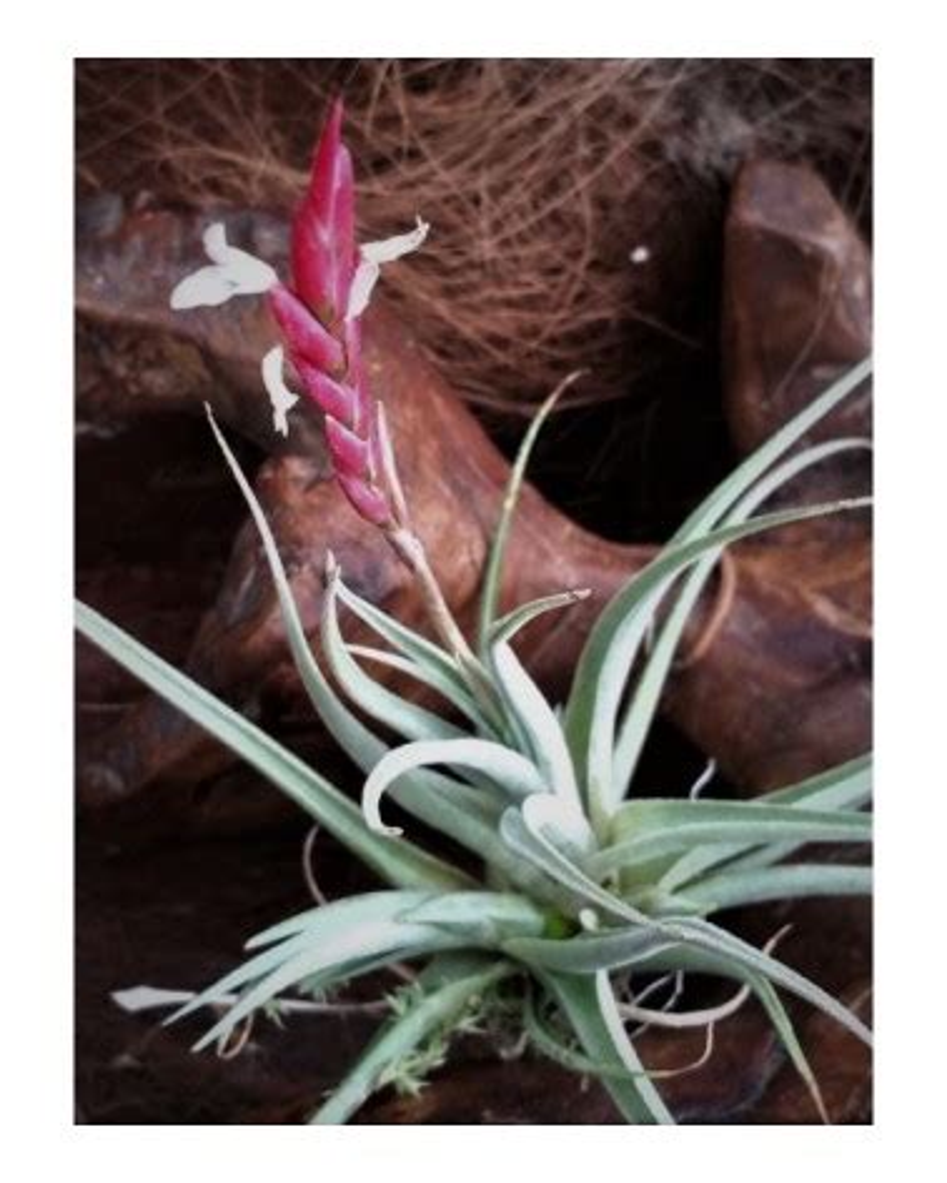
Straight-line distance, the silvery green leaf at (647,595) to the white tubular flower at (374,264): 3.1 inches.
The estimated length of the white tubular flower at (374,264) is 0.9 inches.
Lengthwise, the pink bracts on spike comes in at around 2.9 inches.
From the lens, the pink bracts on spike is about 19.4 inches away.
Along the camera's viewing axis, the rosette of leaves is 19.8 inches out.
